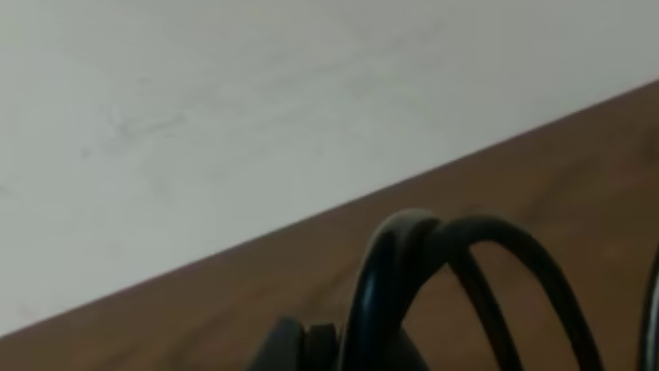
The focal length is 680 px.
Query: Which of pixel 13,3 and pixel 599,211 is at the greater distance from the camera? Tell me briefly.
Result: Pixel 599,211 is the farther one.
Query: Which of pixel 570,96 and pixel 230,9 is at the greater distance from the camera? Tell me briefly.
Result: Pixel 570,96 is the farther one.
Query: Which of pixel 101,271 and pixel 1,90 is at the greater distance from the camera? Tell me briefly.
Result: Pixel 101,271 is the farther one.
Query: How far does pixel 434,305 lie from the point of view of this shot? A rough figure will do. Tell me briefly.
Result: It's about 52 centimeters away.
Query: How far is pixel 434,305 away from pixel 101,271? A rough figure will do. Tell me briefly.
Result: My estimate is 28 centimeters.
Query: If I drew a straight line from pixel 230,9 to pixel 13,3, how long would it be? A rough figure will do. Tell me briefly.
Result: My estimate is 15 centimeters.
